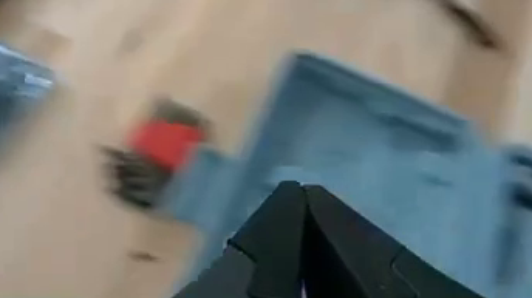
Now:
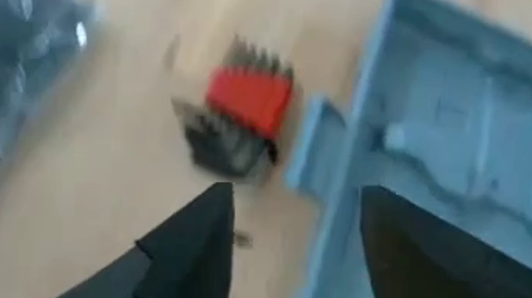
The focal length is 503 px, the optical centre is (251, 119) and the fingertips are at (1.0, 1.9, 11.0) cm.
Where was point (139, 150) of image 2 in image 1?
[72, 186]
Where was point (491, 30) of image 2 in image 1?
[380, 88]
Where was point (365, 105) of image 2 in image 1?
[257, 150]
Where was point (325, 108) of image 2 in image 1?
[213, 153]
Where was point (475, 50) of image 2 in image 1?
[368, 104]
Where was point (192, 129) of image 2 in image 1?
[117, 170]
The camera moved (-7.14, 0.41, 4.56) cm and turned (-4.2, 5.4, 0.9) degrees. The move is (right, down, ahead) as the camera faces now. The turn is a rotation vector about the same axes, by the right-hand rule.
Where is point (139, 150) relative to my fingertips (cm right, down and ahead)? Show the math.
Match in image 1: (72, 186)
Lens distortion: small
Without the rotation = (72, 186) rotated by (4.2, -5.4, -0.9) degrees = (19, 154)
Shift in x = 19 - 139 = -120 px
Pixels from centre = 19 - 251 = -232 px
Depth = (focal length * move right - pixels from centre * move ahead) / shift = (503 * (-7.14) - (-232) * 4.56) / (-120) = (-3591.42 - (-1057.92)) / (-120) = -2533.5 / (-120) = 21.1 cm
Right of the camera = (x - centre x) * depth / focal length = (139 - 251) * 21.1 / 503 = -4.7 cm
Down from the camera = (y - centre y) * depth / focal length = (150 - 119) * 21.1 / 503 = 1.3 cm
Offset = (right, down, depth) - fingertips = (-4.7, 1.3, 21.1) - (1.0, 1.9, 11.0) = (-5.7, -0.6, 10.1) cm
Between the fingers? no
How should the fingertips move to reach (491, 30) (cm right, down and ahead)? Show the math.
Match in image 1: (380, 88)
Lens distortion: small
Without the rotation = (380, 88) rotated by (4.2, -5.4, -0.9) degrees = (330, 50)
Shift in x = 330 - 491 = -161 px
Pixels from centre = 330 - 251 = 79 px
Depth = (focal length * move right - pixels from centre * move ahead) / shift = (503 * (-7.14) - 79 * 4.56) / (-161) = (-3591.42 - 360.24) / (-161) = -3951.66 / (-161) = 24.5 cm
Right of the camera = (x - centre x) * depth / focal length = (491 - 251) * 24.5 / 503 = 11.7 cm
Down from the camera = (y - centre y) * depth / focal length = (30 - 119) * 24.5 / 503 = -4.3 cm
Offset = (right, down, depth) - fingertips = (11.7, -4.3, 24.5) - (1.0, 1.9, 11.0) = (10.7, -6.2, 13.5) cm
Between the fingers? no
